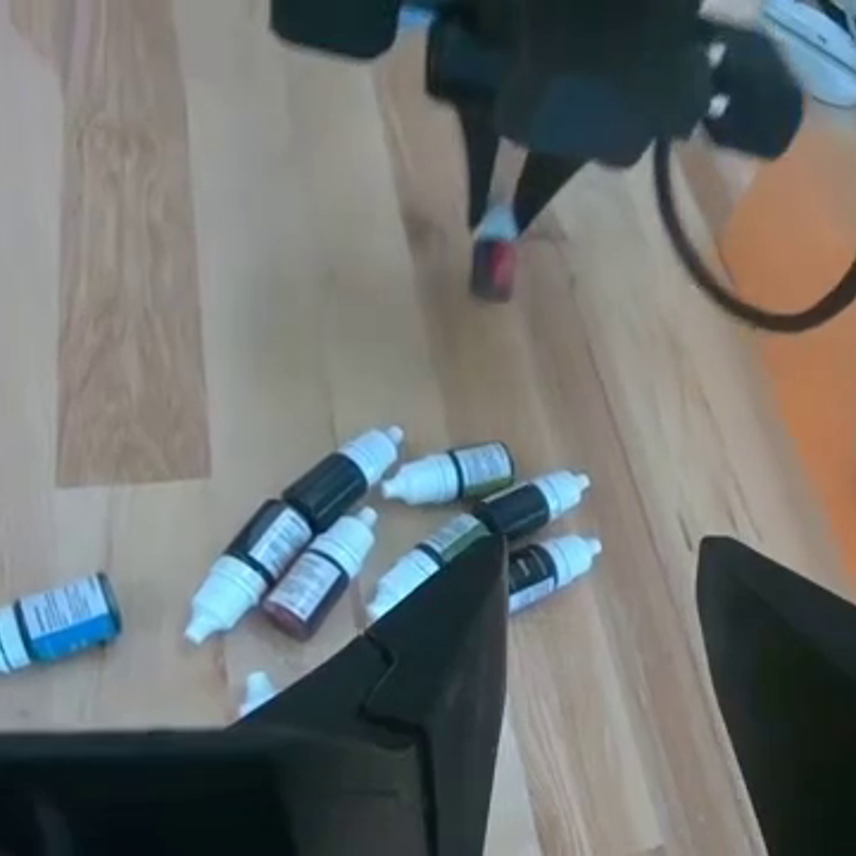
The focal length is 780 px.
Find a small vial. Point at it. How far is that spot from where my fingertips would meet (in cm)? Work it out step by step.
Where the fingertips would meet: at (604, 563), depth ≈ 10.9 cm
Small vial: at (60, 621), depth ≈ 20.9 cm
Ahead = object depth - fingertip depth = 20.9 - 10.9 = 10.0 cm
Right of the fingertips ≈ -13.9 cm
Down from the fingertips ≈ 3.3 cm
Straight-line distance = sqrt(ahead^2 + right^2 + down^2) = sqrt(10.0^2 + (-13.9)^2 + 3.3^2) = 17.4 cm
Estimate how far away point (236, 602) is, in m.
0.23
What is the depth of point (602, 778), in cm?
26.1
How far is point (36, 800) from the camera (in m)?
0.04
